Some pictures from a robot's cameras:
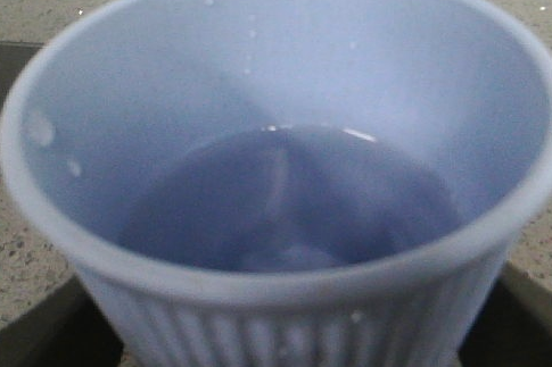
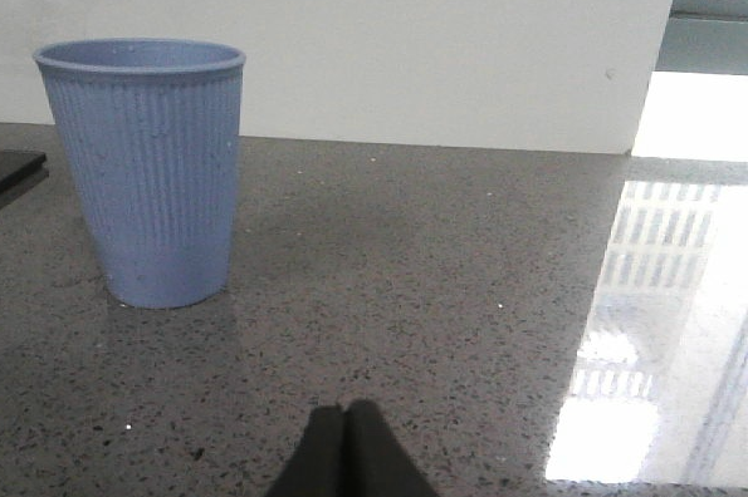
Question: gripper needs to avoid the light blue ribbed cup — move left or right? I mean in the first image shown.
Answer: Left.

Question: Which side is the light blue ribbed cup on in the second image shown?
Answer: Left.

